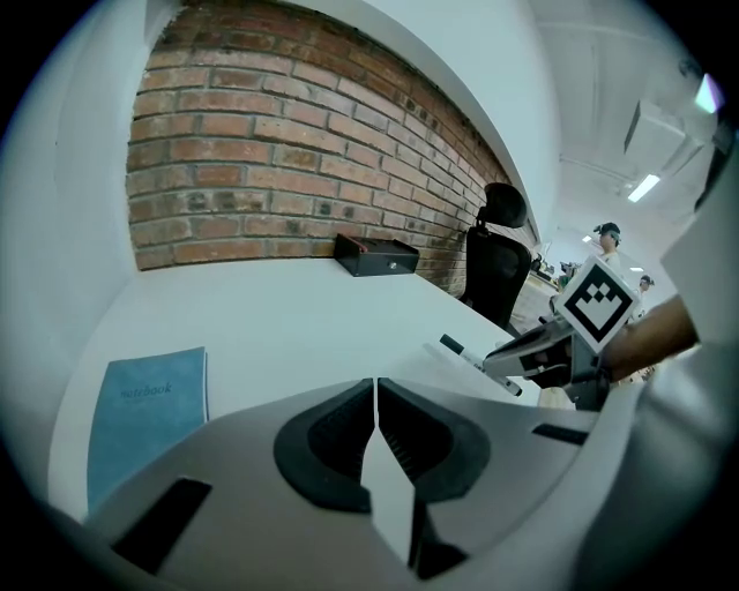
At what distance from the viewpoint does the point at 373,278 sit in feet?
1.553

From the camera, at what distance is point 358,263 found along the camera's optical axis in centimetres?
43.9

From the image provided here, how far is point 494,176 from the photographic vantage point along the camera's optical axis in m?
0.869

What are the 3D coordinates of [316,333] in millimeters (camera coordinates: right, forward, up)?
(-82, 249, -59)

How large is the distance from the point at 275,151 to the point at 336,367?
0.471m

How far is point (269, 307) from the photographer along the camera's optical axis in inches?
10.60

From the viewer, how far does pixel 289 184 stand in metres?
0.368

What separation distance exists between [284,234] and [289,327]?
297 millimetres

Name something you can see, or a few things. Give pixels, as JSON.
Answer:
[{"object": "notebook", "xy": [150, 403]}]

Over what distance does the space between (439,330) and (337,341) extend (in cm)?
20.1

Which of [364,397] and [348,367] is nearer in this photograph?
[364,397]

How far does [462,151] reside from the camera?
0.624 m

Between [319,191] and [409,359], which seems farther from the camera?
[319,191]

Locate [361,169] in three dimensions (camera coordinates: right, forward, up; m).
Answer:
(-0.031, 0.451, 0.366)

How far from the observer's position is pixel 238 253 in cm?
37.4

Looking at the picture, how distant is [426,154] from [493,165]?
66.4 centimetres

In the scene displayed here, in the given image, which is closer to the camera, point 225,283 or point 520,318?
point 225,283

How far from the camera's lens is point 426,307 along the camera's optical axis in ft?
1.318
